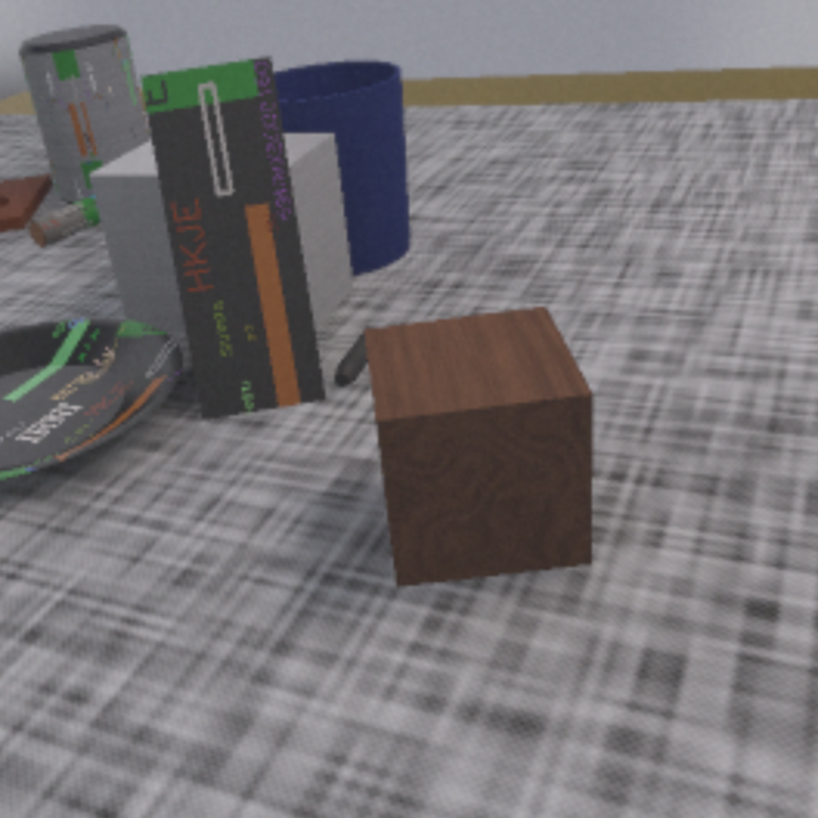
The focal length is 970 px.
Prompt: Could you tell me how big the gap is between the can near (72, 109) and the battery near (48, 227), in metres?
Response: 0.02

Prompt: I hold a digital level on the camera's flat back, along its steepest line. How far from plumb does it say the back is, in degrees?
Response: 30

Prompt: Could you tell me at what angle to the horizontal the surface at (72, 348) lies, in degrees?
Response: 23

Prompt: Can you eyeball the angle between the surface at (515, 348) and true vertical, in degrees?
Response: 90

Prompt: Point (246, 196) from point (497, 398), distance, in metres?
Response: 0.17

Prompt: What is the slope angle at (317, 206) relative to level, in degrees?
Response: 90

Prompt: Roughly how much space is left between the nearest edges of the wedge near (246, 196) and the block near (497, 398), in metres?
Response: 0.07

